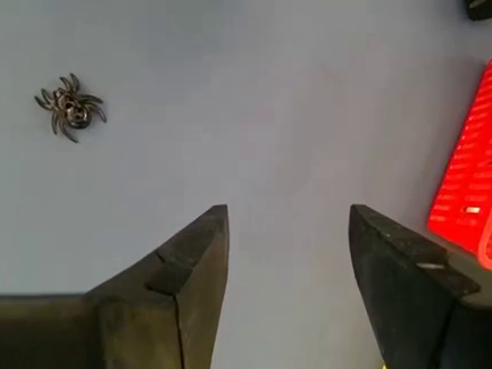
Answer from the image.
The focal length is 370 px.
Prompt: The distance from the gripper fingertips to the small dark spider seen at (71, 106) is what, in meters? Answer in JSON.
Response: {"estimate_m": 0.138}

